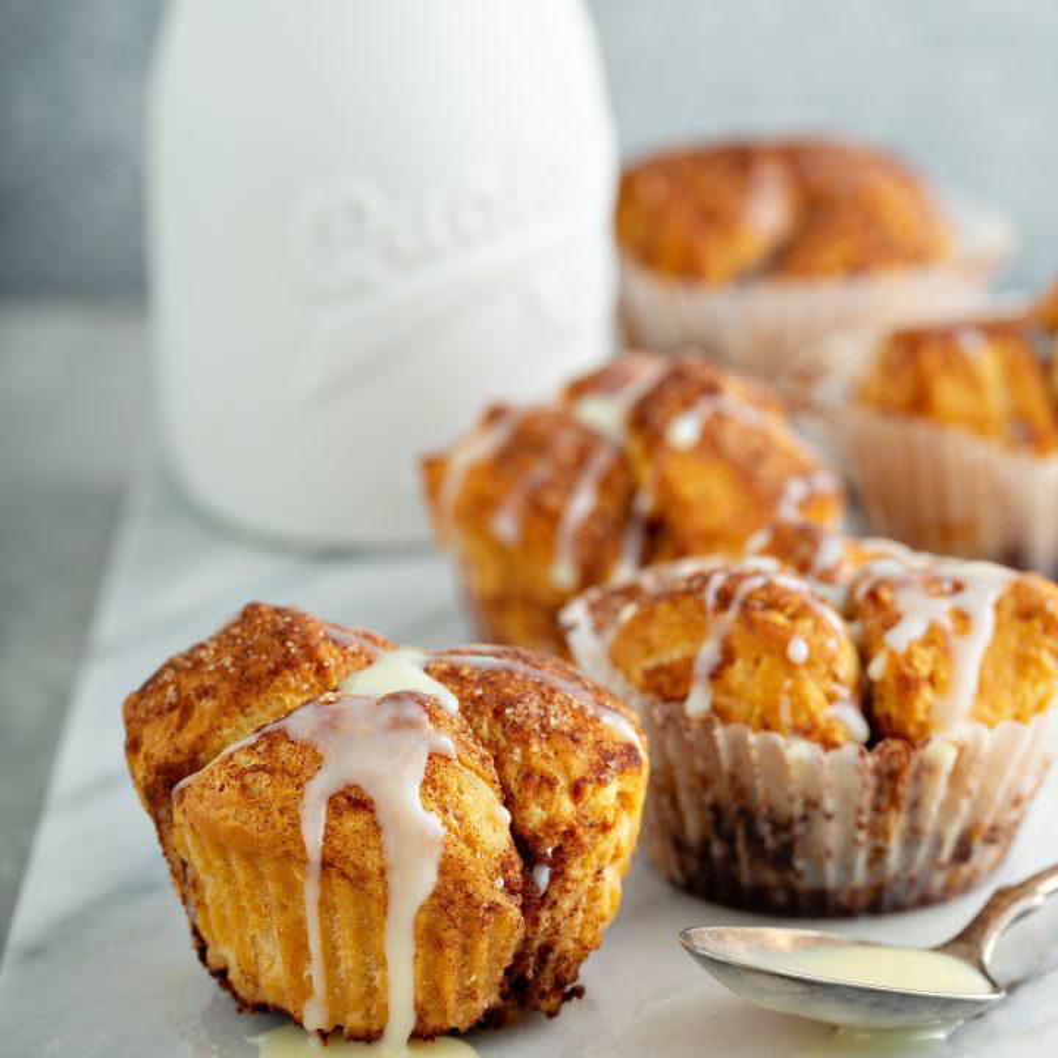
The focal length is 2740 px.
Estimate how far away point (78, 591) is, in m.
0.550
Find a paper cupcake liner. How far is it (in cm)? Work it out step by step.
Position in the image: (805, 306)
Edges: (626, 335), (1008, 253)
Size in pixels = sqrt((1008 - 626)^2 + (335 - 253)^2) = 391 px
Real size ≈ 8.8 cm
Depth = focal length * real size / size in pixels = 2740 * 8.8 / 391 = 61.7 cm
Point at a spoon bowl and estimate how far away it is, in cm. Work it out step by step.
Position in the image: (814, 991)
Edges: (682, 944), (988, 1008)
Size in pixels = sqrt((988 - 682)^2 + (1008 - 944)^2) = 313 px
Real size ≈ 4.3 cm
Depth = focal length * real size / size in pixels = 2740 * 4.3 / 313 = 37.6 cm
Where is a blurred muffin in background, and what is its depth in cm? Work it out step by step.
Position in the image: (614, 487)
Edges: (441, 540), (791, 431)
Size in pixels = sqrt((791 - 441)^2 + (540 - 431)^2) = 367 px
Real size ≈ 6.3 cm
Depth = focal length * real size / size in pixels = 2740 * 6.3 / 367 = 47.0 cm
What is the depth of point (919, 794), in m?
0.394
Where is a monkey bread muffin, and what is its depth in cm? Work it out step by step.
Position in the image: (385, 820)
Edges: (130, 754), (619, 882)
Size in pixels = sqrt((619 - 130)^2 + (882 - 754)^2) = 505 px
Real size ≈ 6.8 cm
Depth = focal length * real size / size in pixels = 2740 * 6.8 / 505 = 36.9 cm
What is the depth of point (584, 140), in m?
0.533
